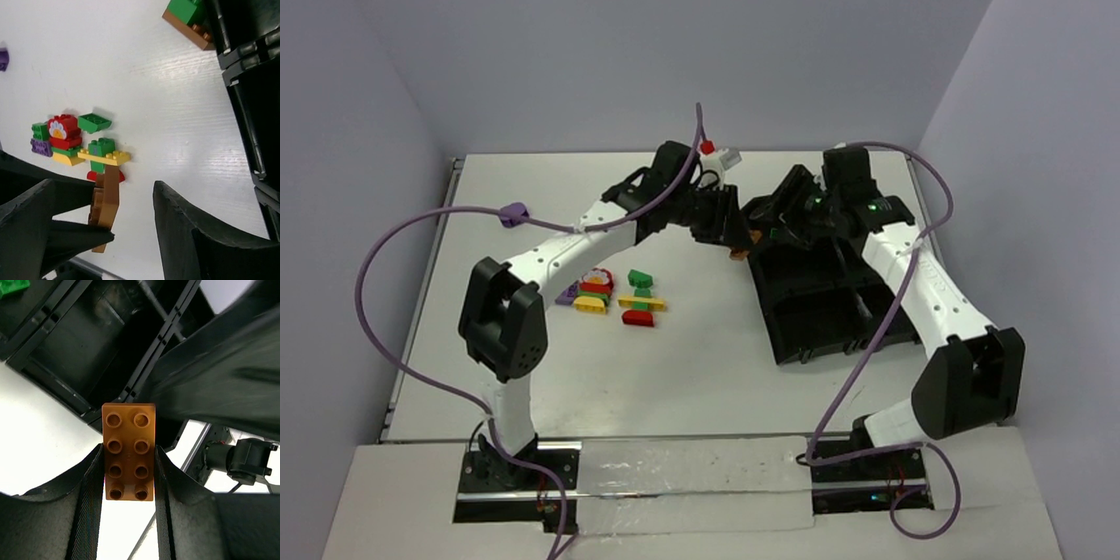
Operator: How much left-right adjustment before the fingers are lined up with the orange brick located at (107,204)?
Robot: right: 0.2 cm
Operator: How far is the orange brick located at (107,204) from me, looking through this camera?
Robot: 15.9 cm
